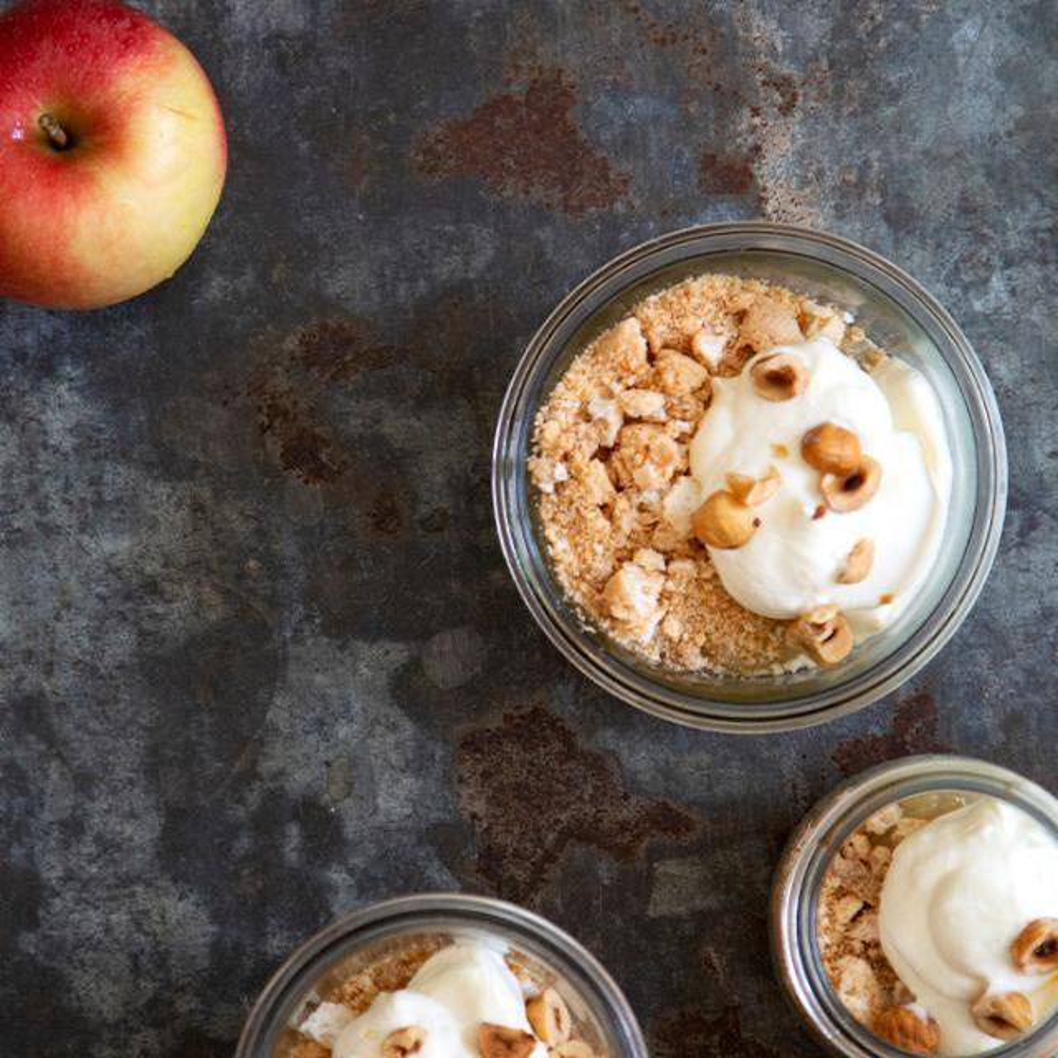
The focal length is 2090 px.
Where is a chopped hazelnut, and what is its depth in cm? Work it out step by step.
Pixel: (908, 1030)
Edge pixels: (878, 1017), (939, 1045)
Size in the image = √((939 − 878)² + (1045 − 1017)²) = 67 px
True size ≈ 1.5 cm
Depth = focal length × true size / size in the image = 2090 × 1.5 / 67 = 46.8 cm
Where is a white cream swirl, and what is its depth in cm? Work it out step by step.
Pixel: (791, 509)
Edge pixels: (820, 338), (853, 629)
Size in the image = √((853 − 820)² + (629 − 338)²) = 293 px
True size ≈ 6.2 cm
Depth = focal length × true size / size in the image = 2090 × 6.2 / 293 = 44.2 cm
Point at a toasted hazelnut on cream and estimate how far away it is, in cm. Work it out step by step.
Pixel: (832, 448)
Edge pixels: (800, 440), (862, 458)
Size in the image = √((862 − 800)² + (458 − 440)²) = 65 px
True size ≈ 1.3 cm
Depth = focal length × true size / size in the image = 2090 × 1.3 / 65 = 41.8 cm
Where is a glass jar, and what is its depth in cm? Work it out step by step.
Pixel: (885, 328)
Edge pixels: (741, 729), (786, 228)
Size in the image = √((786 − 741)² + (729 − 228)²) = 503 px
True size ≈ 11.2 cm
Depth = focal length × true size / size in the image = 2090 × 11.2 / 503 = 46.5 cm
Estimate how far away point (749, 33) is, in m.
0.491
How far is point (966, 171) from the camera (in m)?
0.489
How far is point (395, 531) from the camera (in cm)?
48.8
